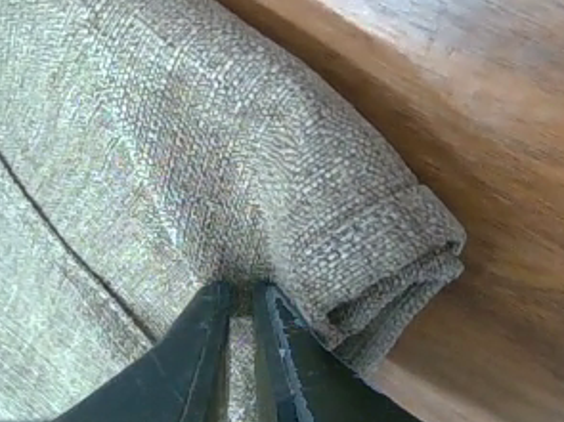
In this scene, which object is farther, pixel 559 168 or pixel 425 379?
pixel 425 379

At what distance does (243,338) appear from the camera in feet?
0.497

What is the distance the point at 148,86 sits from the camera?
0.133 m

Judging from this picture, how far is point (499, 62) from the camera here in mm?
106

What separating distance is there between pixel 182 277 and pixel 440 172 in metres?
0.063

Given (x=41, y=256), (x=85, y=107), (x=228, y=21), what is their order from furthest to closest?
(x=41, y=256), (x=85, y=107), (x=228, y=21)

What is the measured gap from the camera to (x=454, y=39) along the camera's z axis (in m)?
0.108

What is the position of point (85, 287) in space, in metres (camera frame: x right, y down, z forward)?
(-0.048, 0.019, 0.180)

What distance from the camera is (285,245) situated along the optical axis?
0.126 m

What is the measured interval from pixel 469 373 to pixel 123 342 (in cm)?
8.6

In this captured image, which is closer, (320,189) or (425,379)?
(320,189)

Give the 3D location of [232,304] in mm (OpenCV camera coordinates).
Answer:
(-9, 18, 141)

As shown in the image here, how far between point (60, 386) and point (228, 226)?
9.6cm

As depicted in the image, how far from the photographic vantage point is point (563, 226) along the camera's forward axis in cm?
11.2

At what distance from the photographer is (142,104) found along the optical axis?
0.136 meters

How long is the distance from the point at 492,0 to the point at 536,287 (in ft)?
0.149

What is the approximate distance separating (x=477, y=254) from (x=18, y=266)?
0.126m

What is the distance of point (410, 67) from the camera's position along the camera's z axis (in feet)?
0.374

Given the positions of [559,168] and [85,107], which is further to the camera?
[85,107]

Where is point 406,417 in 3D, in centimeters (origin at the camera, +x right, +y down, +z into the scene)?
(1.4, 2.3, 8.4)

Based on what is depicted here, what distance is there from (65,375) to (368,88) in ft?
0.420

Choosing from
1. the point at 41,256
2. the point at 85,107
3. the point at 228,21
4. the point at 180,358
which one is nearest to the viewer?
the point at 180,358

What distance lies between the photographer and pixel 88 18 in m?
0.134
